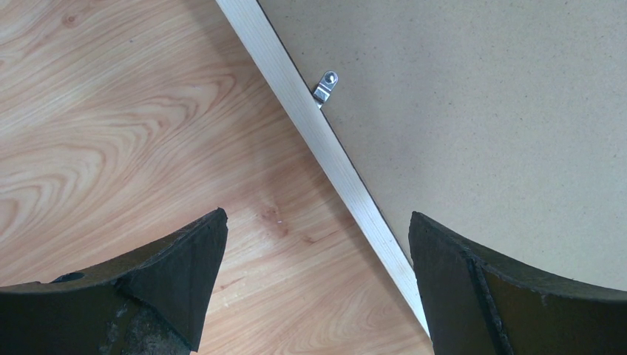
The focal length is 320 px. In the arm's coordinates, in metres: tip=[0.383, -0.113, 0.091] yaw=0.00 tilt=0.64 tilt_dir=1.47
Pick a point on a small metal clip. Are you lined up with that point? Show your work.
Small metal clip: at (325, 85)
Where the gripper would land if it went straight down: (308, 176)
Offset right in the image ≈ 0.011 m
Offset up in the image ≈ 0.062 m
Image right, in the arm's axes = (cos(yaw), sin(yaw)) = (cos(0.00), sin(0.00)) = (1.000, 0.000)
Image up, in the arm's axes = (-sin(yaw), cos(yaw)) = (0.000, 1.000)
Move = offset right × image right + offset up × image up = 0.011 × (1.000, 0.000) + 0.062 × (0.000, 1.000) = (0.011, 0.062) m
Target = tip + move = (0.383, -0.113) + (0.011, 0.062) = (0.394, -0.051) m
Distance to move = √(0.011² + 0.062²) = 0.063 m
Lined up (within 0.02 m)? 0.063 ≥ 0.02, so no
